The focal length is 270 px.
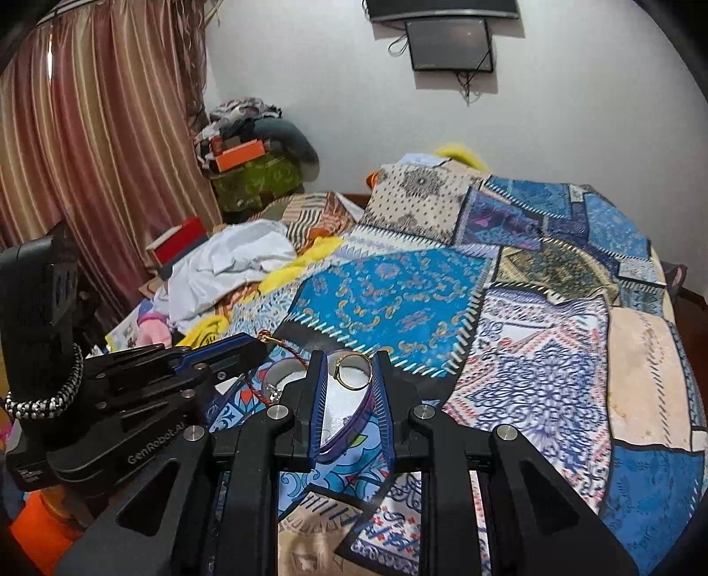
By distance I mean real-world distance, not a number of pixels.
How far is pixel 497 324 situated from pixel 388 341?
125 mm

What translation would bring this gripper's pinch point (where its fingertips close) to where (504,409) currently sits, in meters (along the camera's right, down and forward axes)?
(0.116, 0.049, 0.035)

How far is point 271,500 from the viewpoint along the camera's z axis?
0.048 m

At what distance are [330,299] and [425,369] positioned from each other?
0.142m

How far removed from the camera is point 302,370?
0.848 feet

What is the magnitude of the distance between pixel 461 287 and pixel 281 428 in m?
0.308

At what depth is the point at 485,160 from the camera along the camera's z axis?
1.149 metres

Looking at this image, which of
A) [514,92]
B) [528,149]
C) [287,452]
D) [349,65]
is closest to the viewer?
[287,452]

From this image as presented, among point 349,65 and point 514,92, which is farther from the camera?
point 349,65

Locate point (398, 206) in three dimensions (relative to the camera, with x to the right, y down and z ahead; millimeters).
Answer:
(122, -195, 588)

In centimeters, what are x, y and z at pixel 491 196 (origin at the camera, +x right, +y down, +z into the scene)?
(35.3, -23.2, 56.3)

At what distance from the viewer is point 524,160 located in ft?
3.383

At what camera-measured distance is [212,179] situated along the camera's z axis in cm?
148.9

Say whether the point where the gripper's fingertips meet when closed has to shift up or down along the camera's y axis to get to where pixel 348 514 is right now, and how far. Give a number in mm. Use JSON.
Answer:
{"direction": "down", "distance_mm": 104}

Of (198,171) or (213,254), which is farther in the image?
(198,171)

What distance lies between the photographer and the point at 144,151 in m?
1.204

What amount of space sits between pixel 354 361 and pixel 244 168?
1455 millimetres

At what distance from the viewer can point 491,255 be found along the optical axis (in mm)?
404

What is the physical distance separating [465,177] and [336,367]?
576 mm

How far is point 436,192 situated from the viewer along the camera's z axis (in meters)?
0.563

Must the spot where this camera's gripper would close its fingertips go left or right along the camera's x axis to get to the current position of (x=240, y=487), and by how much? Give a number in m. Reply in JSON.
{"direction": "left", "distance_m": 0.026}

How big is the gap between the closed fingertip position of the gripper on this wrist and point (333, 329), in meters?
0.177

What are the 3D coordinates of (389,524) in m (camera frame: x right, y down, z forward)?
(0.027, 0.143, 0.122)

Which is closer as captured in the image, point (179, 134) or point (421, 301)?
point (421, 301)

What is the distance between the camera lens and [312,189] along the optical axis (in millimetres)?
1811

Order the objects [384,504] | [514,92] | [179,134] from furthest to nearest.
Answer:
1. [179,134]
2. [514,92]
3. [384,504]

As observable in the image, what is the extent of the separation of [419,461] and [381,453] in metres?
0.142
